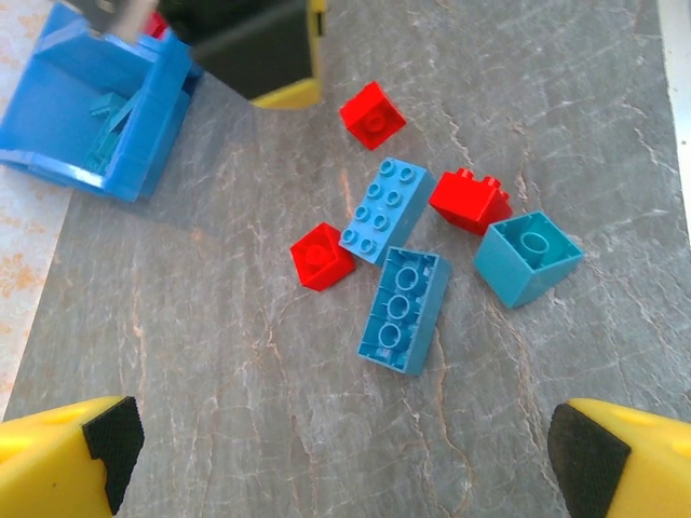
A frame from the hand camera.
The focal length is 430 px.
Which direction of camera yaw, right or left, would take the blue bin seen at <51, 132> farther from the middle of the image?
right

Ranked by vertical place in the image, with rank 1 nearest the top edge, which of the red lego seen at <370, 116> or the blue cube seen at <390, 210> has the lower-numbered rank?
the red lego

Sliding the blue bin seen at <51, 132> straight sideways out of the frame, which way is the longer trip, left or right?
right

